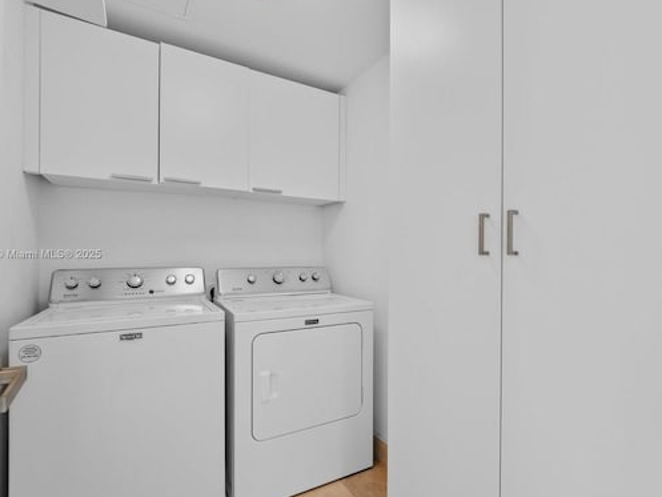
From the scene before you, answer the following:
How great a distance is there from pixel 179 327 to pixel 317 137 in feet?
4.64

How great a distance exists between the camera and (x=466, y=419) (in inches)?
39.3

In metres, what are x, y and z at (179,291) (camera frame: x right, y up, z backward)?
(-0.84, -0.24, -2.05)

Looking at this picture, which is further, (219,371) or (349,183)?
(349,183)

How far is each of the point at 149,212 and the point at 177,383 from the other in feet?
3.60

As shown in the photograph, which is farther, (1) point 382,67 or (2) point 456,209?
(1) point 382,67

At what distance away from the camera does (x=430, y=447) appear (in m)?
1.11

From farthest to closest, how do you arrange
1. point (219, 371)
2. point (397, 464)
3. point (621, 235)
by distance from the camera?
1. point (219, 371)
2. point (397, 464)
3. point (621, 235)

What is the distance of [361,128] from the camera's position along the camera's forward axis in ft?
7.36

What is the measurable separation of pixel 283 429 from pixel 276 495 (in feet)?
1.01

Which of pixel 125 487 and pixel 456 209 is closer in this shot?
pixel 456 209

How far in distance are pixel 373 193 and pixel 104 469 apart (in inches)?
69.6

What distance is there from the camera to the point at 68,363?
137 centimetres

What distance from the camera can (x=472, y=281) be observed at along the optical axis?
3.26ft

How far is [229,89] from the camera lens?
2.05 meters

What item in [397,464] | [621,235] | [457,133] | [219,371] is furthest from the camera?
[219,371]

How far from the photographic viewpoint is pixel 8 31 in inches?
56.5

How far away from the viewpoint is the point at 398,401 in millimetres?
1253

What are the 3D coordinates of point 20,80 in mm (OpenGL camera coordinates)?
(-1283, 697, -1598)

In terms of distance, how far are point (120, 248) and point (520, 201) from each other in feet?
6.74

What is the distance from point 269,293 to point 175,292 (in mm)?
536

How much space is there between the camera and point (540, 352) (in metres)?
0.82

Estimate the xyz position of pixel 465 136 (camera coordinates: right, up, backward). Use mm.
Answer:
(395, 324, -1011)
